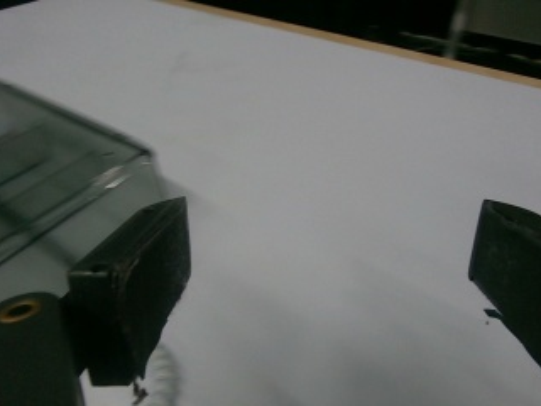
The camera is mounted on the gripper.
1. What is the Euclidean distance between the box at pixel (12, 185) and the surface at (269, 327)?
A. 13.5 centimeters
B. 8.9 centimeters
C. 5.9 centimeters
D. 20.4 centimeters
D.
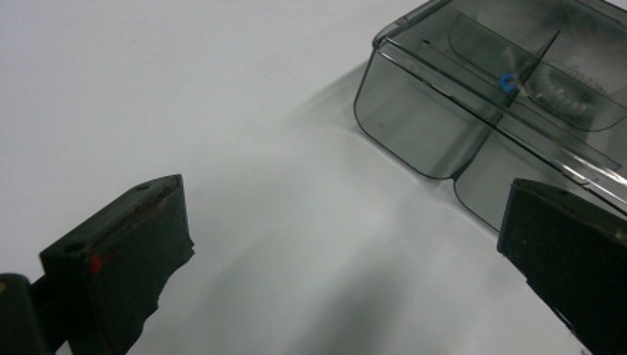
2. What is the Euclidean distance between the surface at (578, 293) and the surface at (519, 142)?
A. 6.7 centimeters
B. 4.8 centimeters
A.
